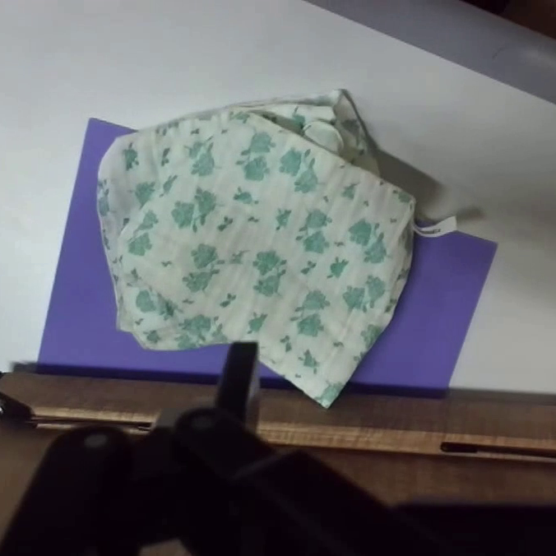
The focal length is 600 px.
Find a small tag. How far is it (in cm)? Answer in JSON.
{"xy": [444, 227], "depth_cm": 33.6}
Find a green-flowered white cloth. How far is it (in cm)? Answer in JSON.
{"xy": [254, 219], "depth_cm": 34.2}
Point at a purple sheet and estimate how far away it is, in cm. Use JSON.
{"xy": [411, 359], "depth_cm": 38.2}
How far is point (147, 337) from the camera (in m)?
0.367
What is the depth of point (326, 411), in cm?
35.9
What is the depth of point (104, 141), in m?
0.366
